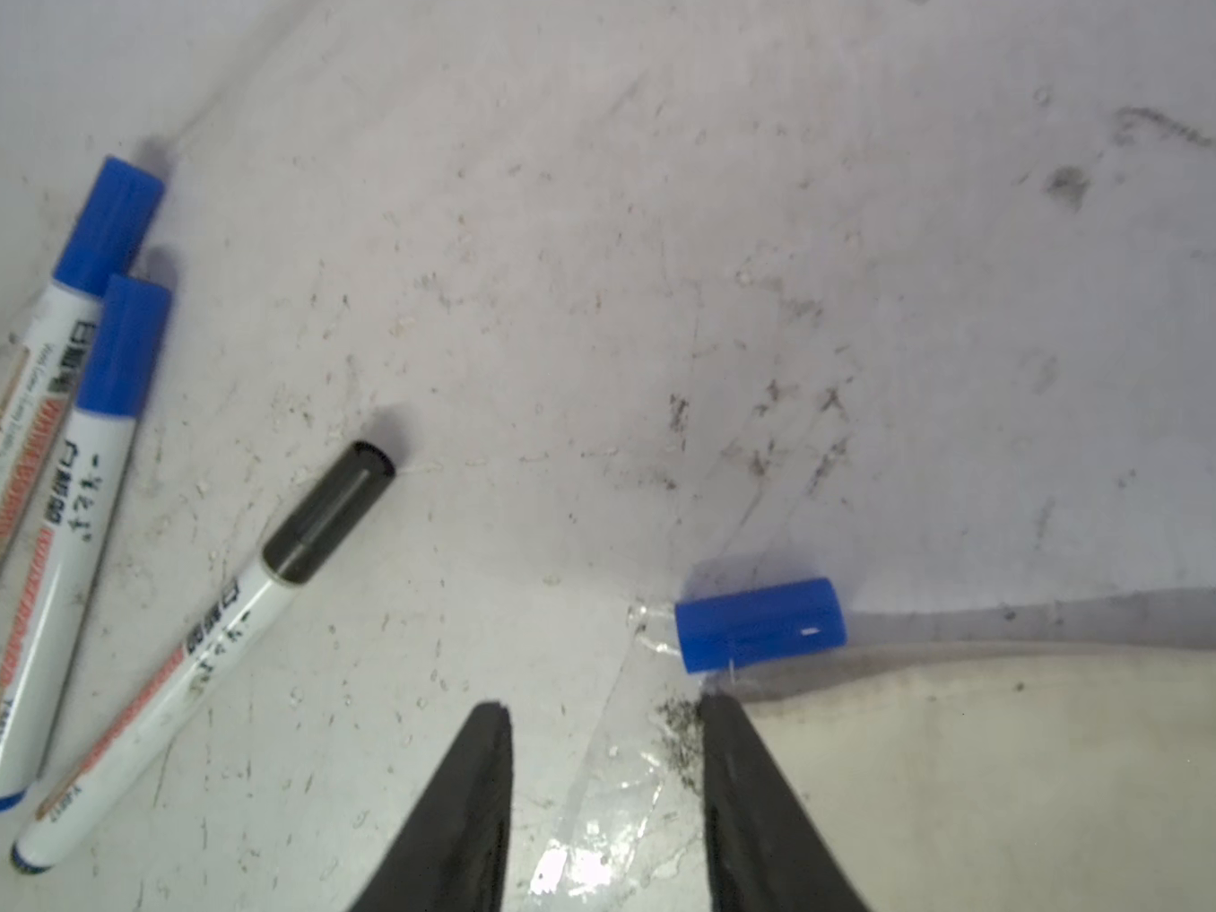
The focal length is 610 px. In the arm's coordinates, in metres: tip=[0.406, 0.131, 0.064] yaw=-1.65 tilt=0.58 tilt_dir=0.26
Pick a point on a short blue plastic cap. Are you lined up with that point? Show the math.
Short blue plastic cap: pixel (762, 621)
Going straight down, the gripper lands at: (635, 630)
Gap right in the image ≈ 0.028 m
Gap up in the image ≈ 0.005 m
Image right, in the arm's axes = (cos(yaw), sin(yaw)) = (cos(-1.65), sin(-1.65)) = (-0.079, -0.997)
Image up, in the arm's axes = (-sin(yaw), cos(yaw)) = (0.997, -0.079)
Move = gap right × image right + gap up × image up = 0.028 × (-0.079, -0.997) + 0.005 × (0.997, -0.079) = (0.003, -0.028) m
Goal = tip + move = (0.406, 0.131) + (0.003, -0.028) = (0.409, 0.103) m
Length of the move = √(0.003² + (-0.028)²) = 0.028 m
Lined up (within 0.02 m)? 0.028 ≥ 0.02, so no
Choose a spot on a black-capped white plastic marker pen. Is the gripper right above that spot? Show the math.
Black-capped white plastic marker pen: pixel (195, 664)
Going straight down, the gripper lands at: (635, 630)
Gap right in the image ≈ -0.106 m
Gap up in the image ≈ -0.009 m
Image right, in the arm's axes = (cos(yaw), sin(yaw)) = (cos(-1.65), sin(-1.65)) = (-0.079, -0.997)
Image up, in the arm's axes = (-sin(yaw), cos(yaw)) = (0.997, -0.079)
Move = gap right × image right + gap up × image up = -0.106 × (-0.079, -0.997) + (-0.009) × (0.997, -0.079) = (-0.001, 0.106) m
Goal = tip + move = (0.406, 0.131) + (-0.001, 0.106) = (0.405, 0.237) m
Length of the move = √((-0.001)² + 0.106²) = 0.106 m
Lined up (within 0.02 m)? 0.106 ≥ 0.02, so no
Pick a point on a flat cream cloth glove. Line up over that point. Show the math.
Flat cream cloth glove: pixel (1054, 776)
Going straight down, the gripper lands at: (635, 630)
Gap right in the image ≈ 0.084 m
Gap up in the image ≈ -0.020 m
Image right, in the arm's axes = (cos(yaw), sin(yaw)) = (cos(-1.65), sin(-1.65)) = (-0.079, -0.997)
Image up, in the arm's axes = (-sin(yaw), cos(yaw)) = (0.997, -0.079)
Move = gap right × image right + gap up × image up = 0.084 × (-0.079, -0.997) + (-0.020) × (0.997, -0.079) = (-0.027, -0.082) m
Goal = tip + move = (0.406, 0.131) + (-0.027, -0.082) = (0.379, 0.049) m
Length of the move = √((-0.027)² + (-0.082)²) = 0.086 m
Lined up before the move (within 0.02 m)? 0.086 ≥ 0.02, so no
